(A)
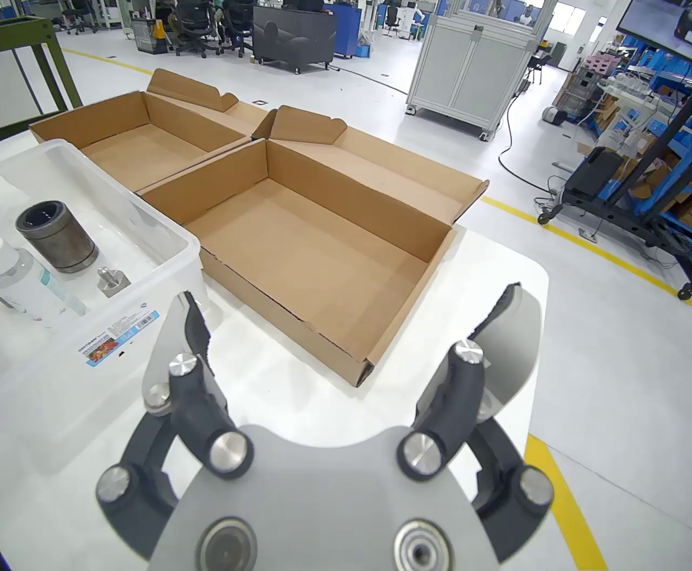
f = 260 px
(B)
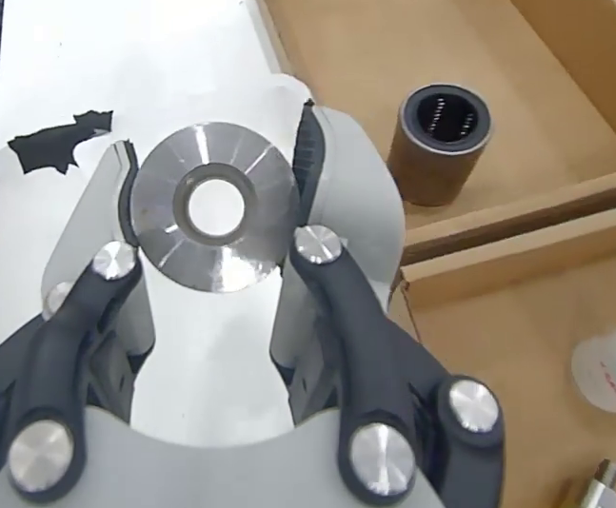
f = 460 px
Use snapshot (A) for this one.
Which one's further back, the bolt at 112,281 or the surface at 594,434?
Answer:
The surface at 594,434.
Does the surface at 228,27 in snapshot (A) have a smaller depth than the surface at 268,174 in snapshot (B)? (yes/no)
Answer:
No.
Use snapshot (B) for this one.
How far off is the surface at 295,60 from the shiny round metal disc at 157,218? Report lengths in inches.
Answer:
11.7 inches.
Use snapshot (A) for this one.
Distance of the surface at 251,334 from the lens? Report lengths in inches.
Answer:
10.7 inches.
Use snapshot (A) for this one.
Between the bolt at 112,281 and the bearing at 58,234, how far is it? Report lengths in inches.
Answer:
3.7 inches.
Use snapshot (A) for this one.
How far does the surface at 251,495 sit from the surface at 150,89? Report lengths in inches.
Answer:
28.2 inches.
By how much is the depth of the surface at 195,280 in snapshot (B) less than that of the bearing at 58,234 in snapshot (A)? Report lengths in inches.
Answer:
6.0 inches.
